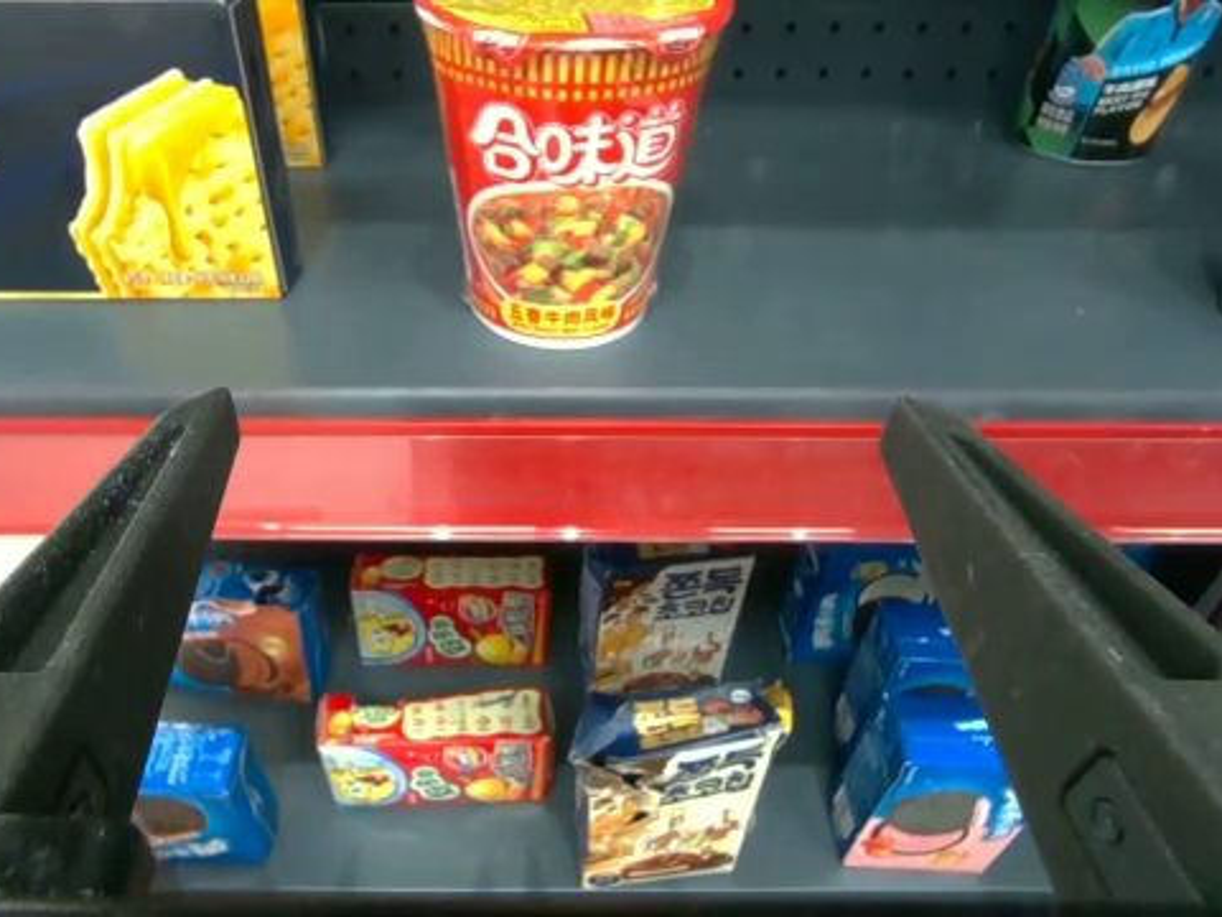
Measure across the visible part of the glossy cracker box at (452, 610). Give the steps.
Real span ~ 14.7 cm
Endpoints: (354, 608), (547, 612)
Span in the image = sqrt((547 - 354)**2 + (612 - 608)**2) = 193 px
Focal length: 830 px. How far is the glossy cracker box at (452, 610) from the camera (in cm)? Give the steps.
Distance from the camera = focal length * real span / span in the image = 830 * 14.7 / 193 = 63.2 cm
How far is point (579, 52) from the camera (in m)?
0.220
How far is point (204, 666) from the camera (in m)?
0.635
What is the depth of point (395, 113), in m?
0.442
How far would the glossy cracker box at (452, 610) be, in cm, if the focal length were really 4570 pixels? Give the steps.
Distance from the camera = focal length * real span / span in the image = 4570 * 14.7 / 193 = 348.1 cm
